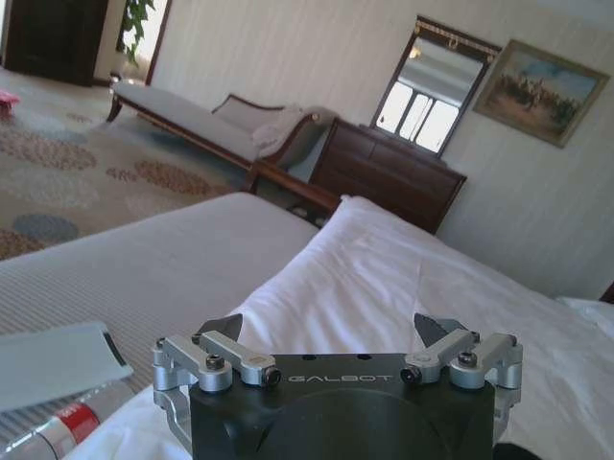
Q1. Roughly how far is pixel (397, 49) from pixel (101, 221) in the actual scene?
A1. Just about 277.0 centimeters.

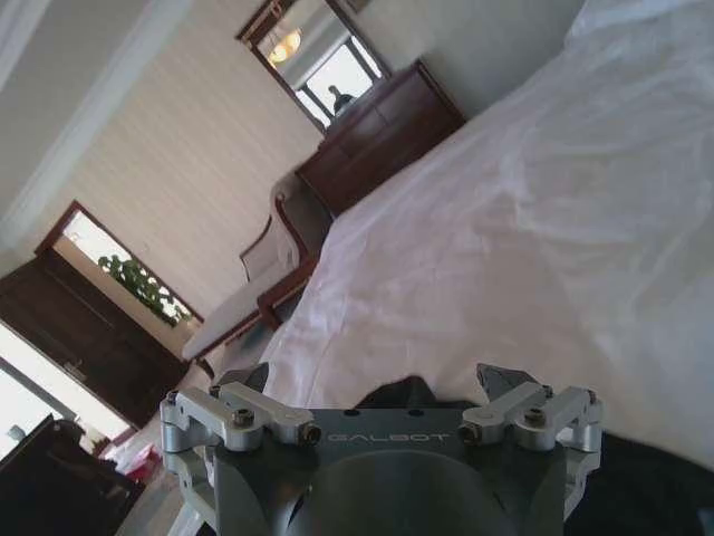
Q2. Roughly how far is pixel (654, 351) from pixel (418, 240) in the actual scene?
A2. Just about 56.7 centimeters.

